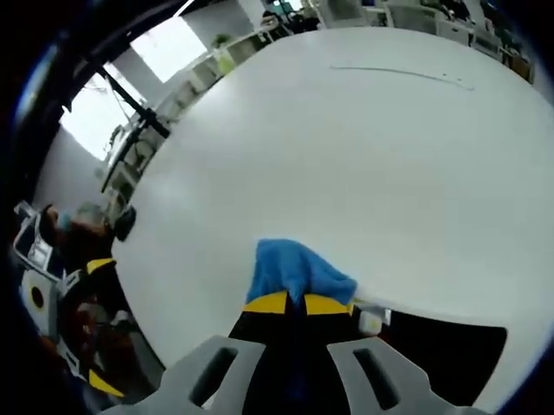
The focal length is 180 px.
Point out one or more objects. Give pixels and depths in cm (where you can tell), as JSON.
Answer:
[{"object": "mirror", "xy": [441, 350]}, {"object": "cloth", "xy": [290, 270], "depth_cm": 11.7}]

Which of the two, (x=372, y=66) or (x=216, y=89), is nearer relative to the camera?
(x=372, y=66)

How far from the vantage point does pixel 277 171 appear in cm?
20.2

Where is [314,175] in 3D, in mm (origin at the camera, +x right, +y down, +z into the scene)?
(29, -36, 181)

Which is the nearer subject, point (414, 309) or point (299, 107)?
point (414, 309)

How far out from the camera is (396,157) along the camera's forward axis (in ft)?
0.506

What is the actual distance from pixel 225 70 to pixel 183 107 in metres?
1.493

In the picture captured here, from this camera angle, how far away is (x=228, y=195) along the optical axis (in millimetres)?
216

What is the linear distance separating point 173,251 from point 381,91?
15.15 inches

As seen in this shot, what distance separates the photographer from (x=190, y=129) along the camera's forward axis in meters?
0.396

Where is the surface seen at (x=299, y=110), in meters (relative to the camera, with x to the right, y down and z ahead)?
(0.020, -0.152, 0.244)

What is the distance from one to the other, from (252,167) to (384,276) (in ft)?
0.617

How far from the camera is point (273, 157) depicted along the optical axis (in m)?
0.215

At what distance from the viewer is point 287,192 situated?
0.184 metres

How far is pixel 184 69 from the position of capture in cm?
310.4

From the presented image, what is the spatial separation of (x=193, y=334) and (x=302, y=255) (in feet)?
0.523

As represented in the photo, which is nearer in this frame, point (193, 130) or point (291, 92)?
point (291, 92)

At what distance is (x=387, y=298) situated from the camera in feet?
0.359
